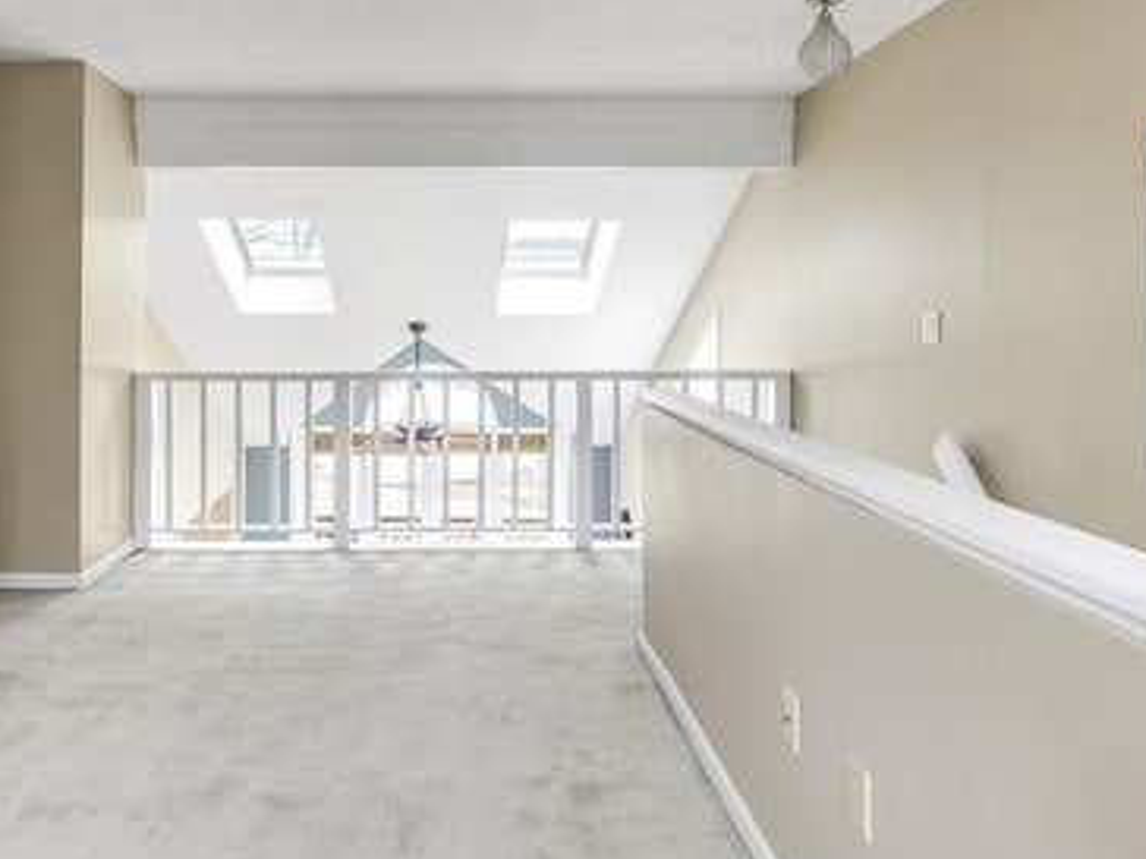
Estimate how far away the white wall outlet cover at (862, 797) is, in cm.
151.6
